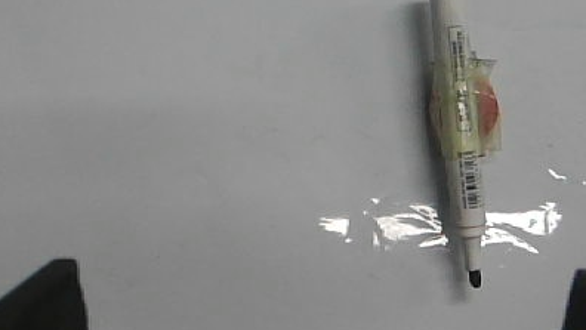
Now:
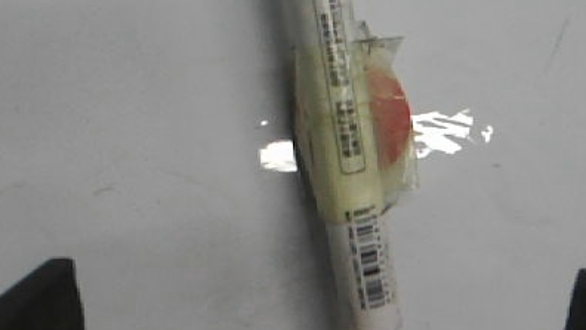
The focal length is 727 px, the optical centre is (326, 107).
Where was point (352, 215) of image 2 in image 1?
[462, 154]
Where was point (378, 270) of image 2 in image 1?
[475, 187]
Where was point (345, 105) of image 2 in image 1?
[462, 92]
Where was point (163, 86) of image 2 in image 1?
[356, 80]
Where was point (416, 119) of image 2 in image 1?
[501, 110]
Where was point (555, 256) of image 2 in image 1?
[585, 202]
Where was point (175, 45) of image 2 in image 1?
[364, 57]
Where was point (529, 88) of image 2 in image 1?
[572, 98]
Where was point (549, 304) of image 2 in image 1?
[579, 231]
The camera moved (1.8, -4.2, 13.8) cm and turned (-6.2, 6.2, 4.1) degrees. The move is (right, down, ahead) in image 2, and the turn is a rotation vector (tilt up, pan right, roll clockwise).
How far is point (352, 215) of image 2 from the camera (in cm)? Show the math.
Match in image 1: (462, 154)
Lens distortion: small
Without the rotation = (462, 154) rotated by (6.2, -6.2, -4.1) degrees = (382, 68)
Shift in y = 68 - 215 = -147 px
Pixels from centre = 68 - 107 = -39 px
Depth = (focal length * move down - pixels from centre * move ahead) / shift = (727 * (-4.2) - (-39) * 13.8) / (-147) = (-3053.4 - (-538.2)) / (-147) = -2515.2 / (-147) = 17.1 cm
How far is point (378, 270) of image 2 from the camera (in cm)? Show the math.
Match in image 1: (475, 187)
Lens distortion: small
Without the rotation = (475, 187) rotated by (6.2, -6.2, -4.1) degrees = (396, 100)
Shift in y = 100 - 270 = -170 px
Pixels from centre = 100 - 107 = -7 px
Depth = (focal length * move down - pixels from centre * move ahead) / shift = (727 * (-4.2) - (-7) * 13.8) / (-170) = (-3053.4 - (-96.6)) / (-170) = -2956.8 / (-170) = 17.4 cm
